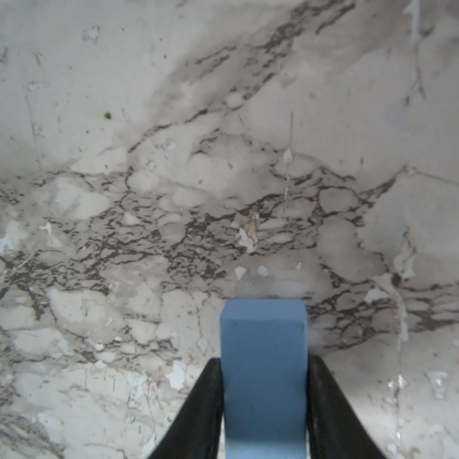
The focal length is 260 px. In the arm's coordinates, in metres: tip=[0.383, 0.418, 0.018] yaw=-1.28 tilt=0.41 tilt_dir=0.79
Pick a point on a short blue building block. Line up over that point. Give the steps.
Short blue building block: at (263, 337)
Where the gripper would land: (259, 374)
Offset right in the picture: about 0.004 m
Offset up in the picture: about 0.020 m
Picture right, in the arm's axes = (cos(yaw), sin(yaw)) = (cos(-1.28), sin(-1.28)) = (0.287, -0.958)
Picture up, in the arm's axes = (-sin(yaw), cos(yaw)) = (0.958, 0.287)
Move = offset right * picture right + offset up * picture up = 0.004 * (0.287, -0.958) + 0.020 * (0.958, 0.287) = (0.020, 0.002) m
Goal = tip + move = (0.383, 0.418) + (0.020, 0.002) = (0.403, 0.420) m
Length of the move = sqrt(0.020^2 + 0.002^2) = 0.02010 m
Lined up to begin with (within 0.02 m)? 0.02010 >= 0.02, so no
